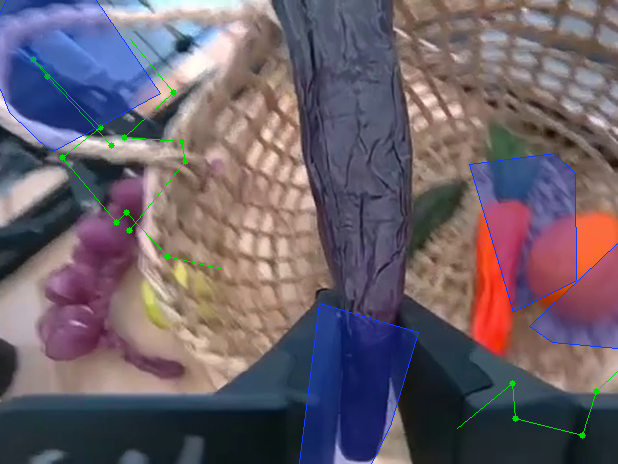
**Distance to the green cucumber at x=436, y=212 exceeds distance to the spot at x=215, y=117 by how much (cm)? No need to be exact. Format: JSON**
{"estimate_cm": 9}

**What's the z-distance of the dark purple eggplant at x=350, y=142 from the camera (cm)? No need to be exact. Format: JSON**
{"estimate_cm": 9}

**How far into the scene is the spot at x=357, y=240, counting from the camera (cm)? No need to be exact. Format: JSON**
{"estimate_cm": 9}

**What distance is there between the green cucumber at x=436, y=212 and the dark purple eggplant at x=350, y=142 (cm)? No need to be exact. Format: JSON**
{"estimate_cm": 31}

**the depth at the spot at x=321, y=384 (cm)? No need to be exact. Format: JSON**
{"estimate_cm": 6}

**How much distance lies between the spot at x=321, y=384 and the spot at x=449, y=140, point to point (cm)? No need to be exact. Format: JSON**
{"estimate_cm": 39}

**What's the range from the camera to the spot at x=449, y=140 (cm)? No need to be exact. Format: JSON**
{"estimate_cm": 41}

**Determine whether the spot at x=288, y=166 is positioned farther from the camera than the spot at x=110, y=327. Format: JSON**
{"estimate": false}

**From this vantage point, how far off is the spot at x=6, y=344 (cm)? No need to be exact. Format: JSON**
{"estimate_cm": 47}

